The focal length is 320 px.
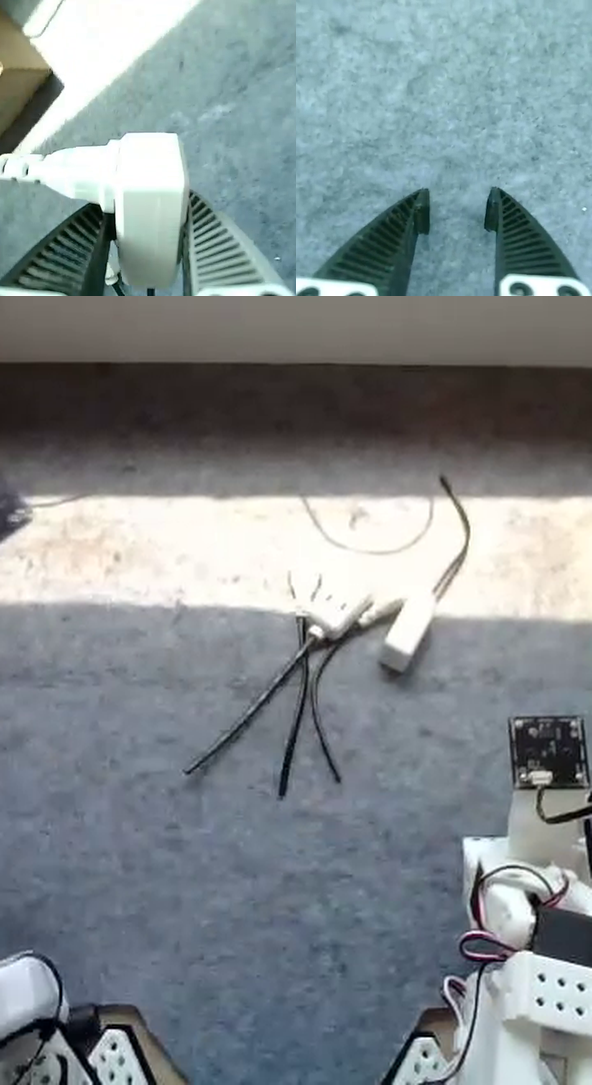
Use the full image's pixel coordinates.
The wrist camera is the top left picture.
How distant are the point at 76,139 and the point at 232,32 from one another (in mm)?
147

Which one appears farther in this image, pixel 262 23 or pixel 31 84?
pixel 31 84

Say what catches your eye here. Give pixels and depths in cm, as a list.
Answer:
- white plug [145,203]: 10.3 cm

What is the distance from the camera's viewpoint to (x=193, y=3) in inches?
8.26

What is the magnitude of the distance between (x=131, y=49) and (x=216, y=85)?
6.8 cm

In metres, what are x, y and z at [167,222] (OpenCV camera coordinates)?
(0.006, 0.025, 0.106)

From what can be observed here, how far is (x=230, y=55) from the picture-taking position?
8.05 inches

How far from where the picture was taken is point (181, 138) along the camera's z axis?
0.23 meters

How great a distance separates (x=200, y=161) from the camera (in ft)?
0.74

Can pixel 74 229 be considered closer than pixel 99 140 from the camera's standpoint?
Yes

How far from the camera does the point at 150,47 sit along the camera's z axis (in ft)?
0.75

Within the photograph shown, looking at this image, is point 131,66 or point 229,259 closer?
point 229,259

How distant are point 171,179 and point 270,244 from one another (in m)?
0.14

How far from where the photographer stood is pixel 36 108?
0.934 ft

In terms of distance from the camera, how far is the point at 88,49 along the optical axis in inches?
9.89

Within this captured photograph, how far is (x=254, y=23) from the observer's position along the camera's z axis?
7.69 inches

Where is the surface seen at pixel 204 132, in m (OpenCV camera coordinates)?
(0.039, -0.010, 0.221)

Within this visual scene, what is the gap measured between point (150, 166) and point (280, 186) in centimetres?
12.8
